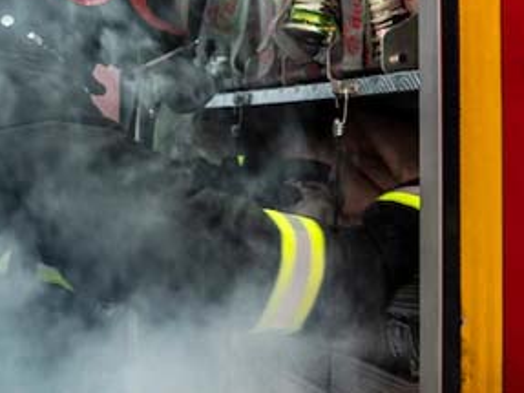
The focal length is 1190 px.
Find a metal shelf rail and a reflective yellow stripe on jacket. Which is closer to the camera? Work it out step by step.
Metal shelf rail: at (320, 90), depth ~ 173.4 cm
Reflective yellow stripe on jacket: at (294, 273), depth ~ 132.8 cm
Depths: 132.8 < 173.4
Closer to the camera: reflective yellow stripe on jacket
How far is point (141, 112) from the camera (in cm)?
215.5
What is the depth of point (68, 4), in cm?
156.5
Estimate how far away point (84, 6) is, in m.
1.570
